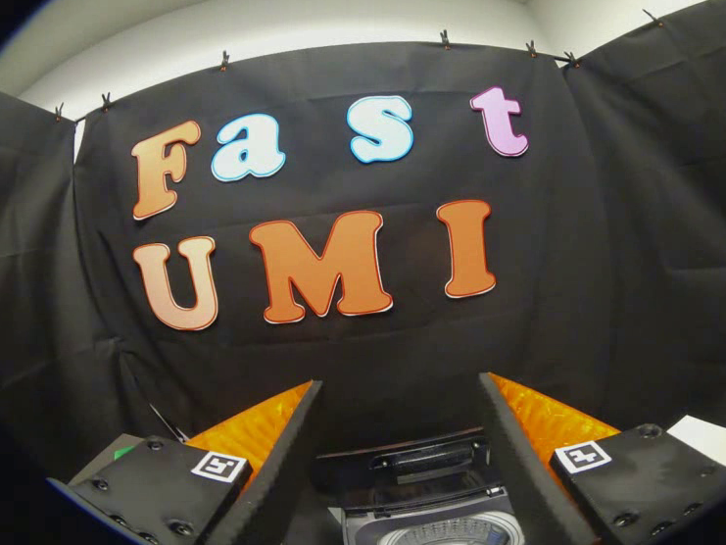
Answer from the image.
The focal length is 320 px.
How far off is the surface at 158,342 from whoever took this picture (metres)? 0.966 metres
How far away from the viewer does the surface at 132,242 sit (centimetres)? 93.1 centimetres
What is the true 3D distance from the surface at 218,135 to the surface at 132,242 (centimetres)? 52.7 centimetres
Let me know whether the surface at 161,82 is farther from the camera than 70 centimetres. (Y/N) Y
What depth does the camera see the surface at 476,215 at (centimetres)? 92.2 centimetres
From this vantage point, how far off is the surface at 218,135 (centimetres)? 92.4 centimetres
